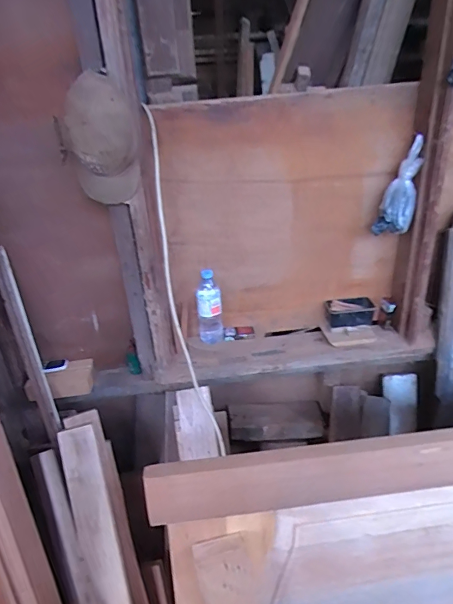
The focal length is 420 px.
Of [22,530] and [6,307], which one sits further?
[6,307]

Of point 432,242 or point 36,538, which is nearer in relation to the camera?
point 36,538

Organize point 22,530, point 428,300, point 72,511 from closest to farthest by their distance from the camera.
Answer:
point 22,530 < point 72,511 < point 428,300

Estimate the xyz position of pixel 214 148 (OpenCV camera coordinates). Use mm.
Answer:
(-30, -378, 1024)

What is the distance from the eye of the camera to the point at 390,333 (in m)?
1.280

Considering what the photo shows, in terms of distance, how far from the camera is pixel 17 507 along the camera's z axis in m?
0.936

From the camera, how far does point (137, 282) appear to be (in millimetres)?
1096

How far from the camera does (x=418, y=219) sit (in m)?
1.090

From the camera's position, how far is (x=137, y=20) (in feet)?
2.855

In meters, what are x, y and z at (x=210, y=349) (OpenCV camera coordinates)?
(-0.049, 0.142, 1.261)

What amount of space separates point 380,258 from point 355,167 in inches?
11.11

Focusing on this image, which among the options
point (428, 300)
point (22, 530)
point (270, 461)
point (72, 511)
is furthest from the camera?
point (428, 300)

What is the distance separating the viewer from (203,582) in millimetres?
694

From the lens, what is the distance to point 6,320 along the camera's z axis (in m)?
1.103

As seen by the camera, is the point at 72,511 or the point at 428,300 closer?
the point at 72,511

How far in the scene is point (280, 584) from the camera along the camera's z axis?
77.1 centimetres

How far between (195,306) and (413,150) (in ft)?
2.349

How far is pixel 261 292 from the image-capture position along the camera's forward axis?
1.274 meters

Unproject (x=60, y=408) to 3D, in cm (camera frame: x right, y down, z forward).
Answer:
(-48.7, 31.3, 122.5)

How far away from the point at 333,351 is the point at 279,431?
1.011 ft

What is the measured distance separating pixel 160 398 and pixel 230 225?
0.571 metres

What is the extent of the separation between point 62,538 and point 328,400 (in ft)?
2.791

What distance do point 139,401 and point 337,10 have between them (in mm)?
1145
